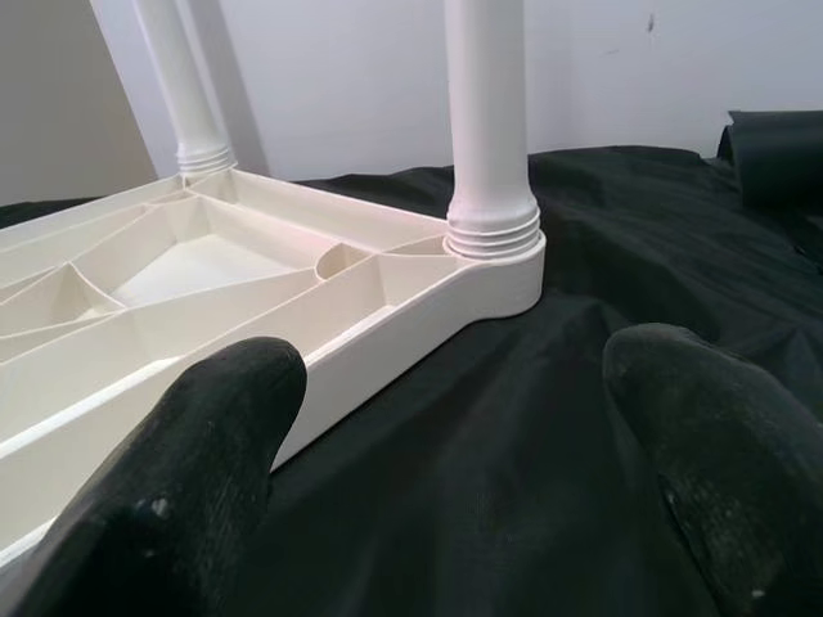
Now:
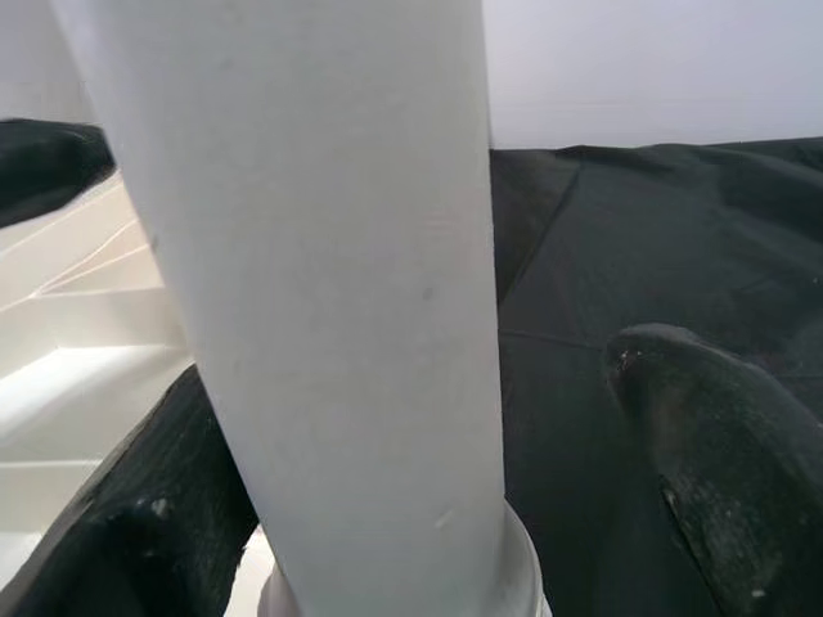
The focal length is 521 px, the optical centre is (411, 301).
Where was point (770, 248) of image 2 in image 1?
hidden
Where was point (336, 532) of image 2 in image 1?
out of view
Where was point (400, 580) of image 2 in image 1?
out of view
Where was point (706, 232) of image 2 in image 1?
hidden
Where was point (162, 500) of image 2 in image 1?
on the gripper
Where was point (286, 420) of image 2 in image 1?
out of view
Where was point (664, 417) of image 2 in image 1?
on the gripper
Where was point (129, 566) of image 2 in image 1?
on the gripper
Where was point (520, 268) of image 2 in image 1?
hidden
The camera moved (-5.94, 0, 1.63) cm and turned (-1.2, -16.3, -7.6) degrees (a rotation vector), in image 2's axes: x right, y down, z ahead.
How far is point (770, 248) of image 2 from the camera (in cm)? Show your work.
Match in image 1: hidden, so can't triangulate
Estimated depth ≈ 32.4 cm
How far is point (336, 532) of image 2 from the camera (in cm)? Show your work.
Match in image 1: out of view, so can't triangulate
Estimated depth ≈ 6.4 cm
